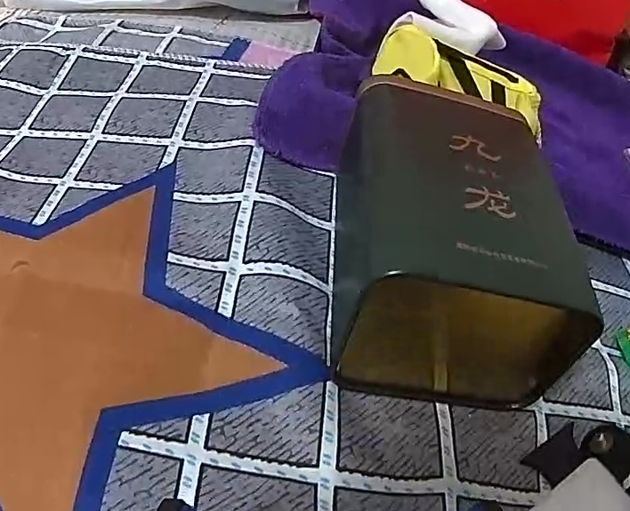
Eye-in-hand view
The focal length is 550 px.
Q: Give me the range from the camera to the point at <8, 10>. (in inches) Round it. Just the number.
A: 14
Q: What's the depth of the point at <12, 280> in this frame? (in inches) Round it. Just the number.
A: 7
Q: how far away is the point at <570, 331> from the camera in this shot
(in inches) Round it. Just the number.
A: 6
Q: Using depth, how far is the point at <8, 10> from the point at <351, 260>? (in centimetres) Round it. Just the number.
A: 38
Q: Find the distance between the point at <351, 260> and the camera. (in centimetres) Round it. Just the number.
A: 18
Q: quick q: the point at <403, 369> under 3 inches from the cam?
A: Nope.
